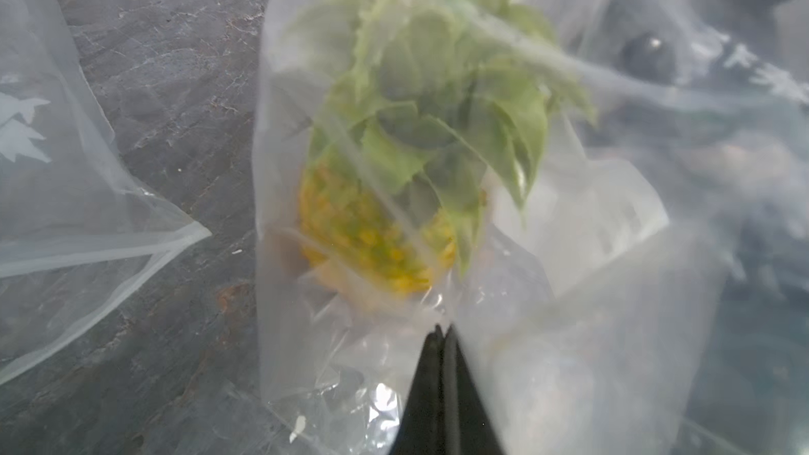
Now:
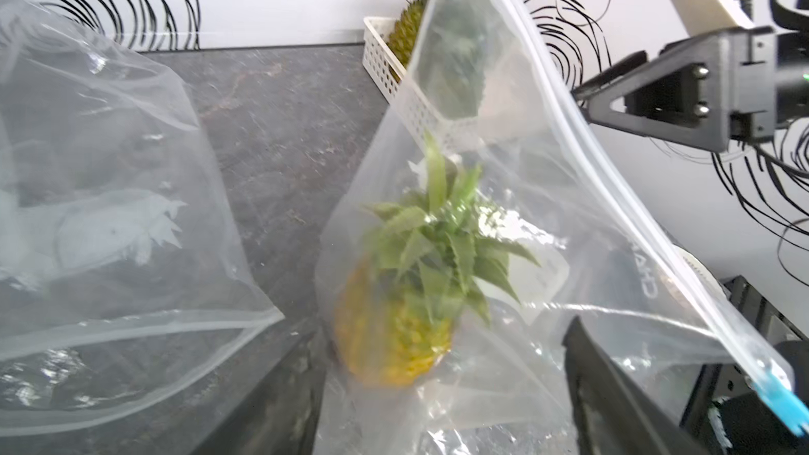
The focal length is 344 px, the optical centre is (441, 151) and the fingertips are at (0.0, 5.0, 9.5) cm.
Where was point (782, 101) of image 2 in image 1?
out of view
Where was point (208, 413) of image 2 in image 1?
[121, 370]
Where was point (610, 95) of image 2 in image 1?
out of view
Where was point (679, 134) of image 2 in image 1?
out of view
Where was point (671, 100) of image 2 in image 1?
out of view
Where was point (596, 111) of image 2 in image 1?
out of view
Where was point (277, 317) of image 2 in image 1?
[198, 234]
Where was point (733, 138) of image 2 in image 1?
out of view
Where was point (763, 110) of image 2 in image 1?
out of view
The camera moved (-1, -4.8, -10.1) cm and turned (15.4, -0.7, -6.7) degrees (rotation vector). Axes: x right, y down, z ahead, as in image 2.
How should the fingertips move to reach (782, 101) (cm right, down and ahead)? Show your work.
Match in image 1: out of view, so can't triangulate
Estimated depth: about 22.1 cm
Right of the camera: about 22.0 cm
Down from the camera: about -3.0 cm
Offset = (right, down, depth) - fingertips = (22.0, -3.0, 22.1) - (0.0, 5.0, 9.5) = (22.0, -8.0, 12.6) cm
Between the fingers? no
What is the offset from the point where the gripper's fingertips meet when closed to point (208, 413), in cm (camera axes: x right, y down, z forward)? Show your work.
Match in image 1: (121, 370)
Lens distortion: small
With the camera's turn undone = (121, 370) rotated by (-15.4, 0.7, 6.7) degrees = (22, 473)
Parallax in x = 22 - 208 = -186 px
Pixels from centre = 22 - 441 = -419 px
Depth = (focal length * move right - pixels from centre * move ahead) / parallax = (344 * (-1) - (-419) * (-10.1)) / (-186) = (-344 - 4231.9) / (-186) = -4575.9 / (-186) = 24.6 cm
Right of the camera: about -16.7 cm
Down from the camera: about 17.6 cm
Offset = (right, down, depth) - fingertips = (-16.7, 17.6, 24.6) - (0.0, 5.0, 9.5) = (-16.7, 12.6, 15.1) cm
Between the fingers? no
